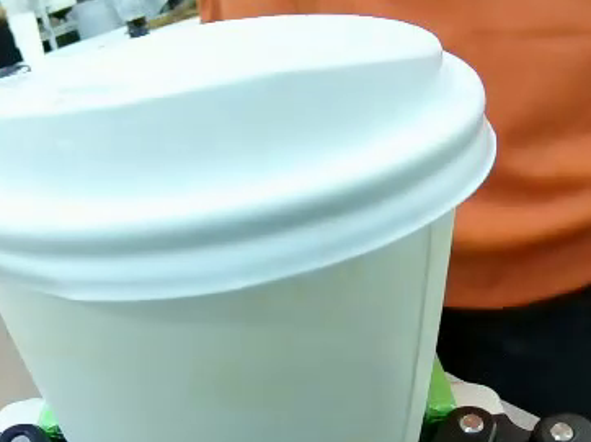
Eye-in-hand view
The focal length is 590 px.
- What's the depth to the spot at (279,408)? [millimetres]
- It's about 75 millimetres away.
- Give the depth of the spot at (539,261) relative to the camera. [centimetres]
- 30.2 centimetres.
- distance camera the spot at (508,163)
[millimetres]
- The camera is 275 millimetres from the spot at (508,163).
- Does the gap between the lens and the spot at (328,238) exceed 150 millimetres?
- No.
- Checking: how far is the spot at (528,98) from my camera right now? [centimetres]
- I'd say 25.7 centimetres.
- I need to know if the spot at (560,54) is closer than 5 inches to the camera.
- No.
